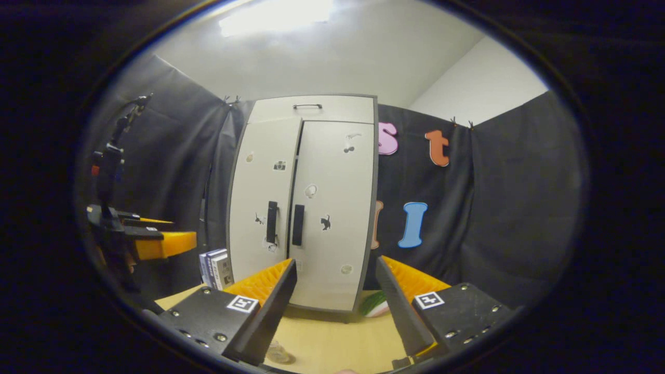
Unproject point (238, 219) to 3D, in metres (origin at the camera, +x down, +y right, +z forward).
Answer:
(0.114, -0.327, 0.503)

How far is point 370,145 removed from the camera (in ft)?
1.790

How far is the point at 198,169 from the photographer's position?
0.697 metres

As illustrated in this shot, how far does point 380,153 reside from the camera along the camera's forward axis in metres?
0.897

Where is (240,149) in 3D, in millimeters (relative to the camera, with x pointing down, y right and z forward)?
(-173, -341, 531)

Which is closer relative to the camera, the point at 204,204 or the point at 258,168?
the point at 258,168

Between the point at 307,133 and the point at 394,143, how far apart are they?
57.8 cm

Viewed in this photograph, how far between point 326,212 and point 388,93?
8.550 ft

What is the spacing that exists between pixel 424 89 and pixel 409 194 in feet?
7.356

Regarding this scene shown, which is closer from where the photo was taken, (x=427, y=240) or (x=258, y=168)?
(x=258, y=168)

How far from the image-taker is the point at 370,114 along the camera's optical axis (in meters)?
0.572

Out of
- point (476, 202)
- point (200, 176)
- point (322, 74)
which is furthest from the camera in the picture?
point (322, 74)

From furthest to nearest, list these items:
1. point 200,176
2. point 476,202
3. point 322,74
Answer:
point 322,74
point 476,202
point 200,176

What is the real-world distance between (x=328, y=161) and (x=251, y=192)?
28.4cm

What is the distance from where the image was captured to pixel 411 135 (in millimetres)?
921

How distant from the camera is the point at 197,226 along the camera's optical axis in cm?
67.8

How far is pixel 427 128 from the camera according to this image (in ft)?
3.056

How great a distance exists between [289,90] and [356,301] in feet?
9.611

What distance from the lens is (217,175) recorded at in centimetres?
79.1

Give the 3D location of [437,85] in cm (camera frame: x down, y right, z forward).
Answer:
(-162.5, 141.0, 148.3)

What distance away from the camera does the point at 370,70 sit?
1678mm

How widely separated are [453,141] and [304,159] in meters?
1.062
